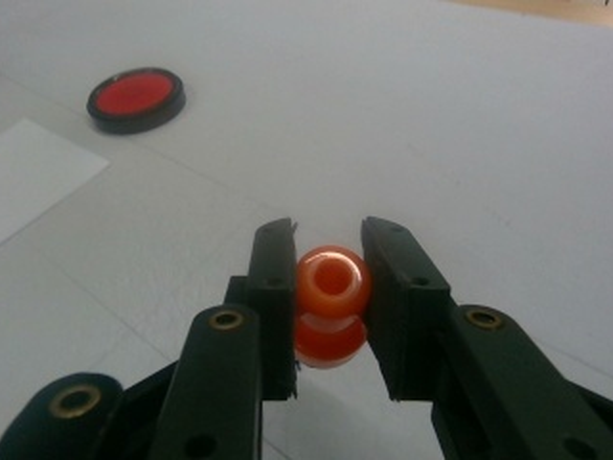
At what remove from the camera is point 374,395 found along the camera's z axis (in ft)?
0.524

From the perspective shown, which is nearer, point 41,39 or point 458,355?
point 458,355

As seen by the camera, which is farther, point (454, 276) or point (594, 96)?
point (594, 96)

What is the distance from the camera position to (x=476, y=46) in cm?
33.1

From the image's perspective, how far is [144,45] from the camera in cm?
37.5

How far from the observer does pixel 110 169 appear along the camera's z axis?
10.21 inches

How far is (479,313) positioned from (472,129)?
21.8 cm

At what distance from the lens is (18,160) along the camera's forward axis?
27.1 centimetres

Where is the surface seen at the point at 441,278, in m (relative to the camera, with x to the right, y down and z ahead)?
(0.025, 0.009, 0.078)

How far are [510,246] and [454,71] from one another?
0.163 metres

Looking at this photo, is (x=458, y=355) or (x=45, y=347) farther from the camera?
(x=45, y=347)

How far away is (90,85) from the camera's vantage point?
33.2cm

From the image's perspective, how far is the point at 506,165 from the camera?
0.240m

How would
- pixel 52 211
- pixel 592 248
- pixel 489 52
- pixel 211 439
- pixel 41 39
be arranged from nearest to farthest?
pixel 211 439 → pixel 592 248 → pixel 52 211 → pixel 489 52 → pixel 41 39

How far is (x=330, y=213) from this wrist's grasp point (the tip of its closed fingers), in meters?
0.111

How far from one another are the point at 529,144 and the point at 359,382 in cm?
18.1

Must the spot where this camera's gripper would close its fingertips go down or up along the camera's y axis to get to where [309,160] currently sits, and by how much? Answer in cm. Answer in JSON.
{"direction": "up", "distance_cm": 4.9}

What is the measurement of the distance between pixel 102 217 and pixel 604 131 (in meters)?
0.301

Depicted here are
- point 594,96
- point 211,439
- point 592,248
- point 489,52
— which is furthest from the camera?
point 489,52

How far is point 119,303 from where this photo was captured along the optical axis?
7.57 inches

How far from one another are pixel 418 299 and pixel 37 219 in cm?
23.6

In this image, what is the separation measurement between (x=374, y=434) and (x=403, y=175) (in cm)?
14.1

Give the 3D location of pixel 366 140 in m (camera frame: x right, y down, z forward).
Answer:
(0.037, -0.056, 0.262)

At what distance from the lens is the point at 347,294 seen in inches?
3.61

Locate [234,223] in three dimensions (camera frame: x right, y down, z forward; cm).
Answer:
(-3.9, -0.4, 22.2)

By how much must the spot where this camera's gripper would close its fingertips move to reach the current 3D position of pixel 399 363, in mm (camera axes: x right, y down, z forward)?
(12, 18, -35)

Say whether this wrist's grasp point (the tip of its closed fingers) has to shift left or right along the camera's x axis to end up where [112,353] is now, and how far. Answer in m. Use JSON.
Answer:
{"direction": "left", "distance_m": 0.089}
